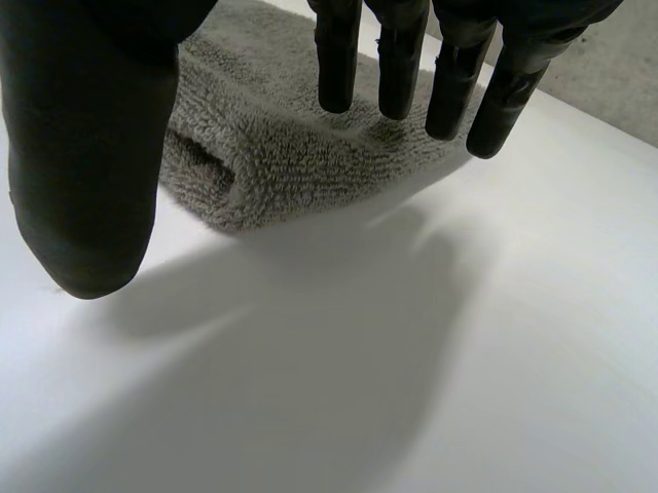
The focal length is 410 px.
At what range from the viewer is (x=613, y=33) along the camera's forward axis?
53.2 centimetres

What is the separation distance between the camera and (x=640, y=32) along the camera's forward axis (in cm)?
51.7

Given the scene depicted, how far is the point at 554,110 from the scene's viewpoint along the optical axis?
1.736 feet

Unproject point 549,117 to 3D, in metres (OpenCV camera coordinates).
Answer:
(0.276, -0.155, 0.494)

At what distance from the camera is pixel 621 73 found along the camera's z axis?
21.34 inches

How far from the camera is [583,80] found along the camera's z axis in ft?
1.87

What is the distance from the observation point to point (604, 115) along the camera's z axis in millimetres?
570

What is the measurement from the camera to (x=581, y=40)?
0.56 metres

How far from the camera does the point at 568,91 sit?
23.03 inches

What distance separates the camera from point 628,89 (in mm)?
544
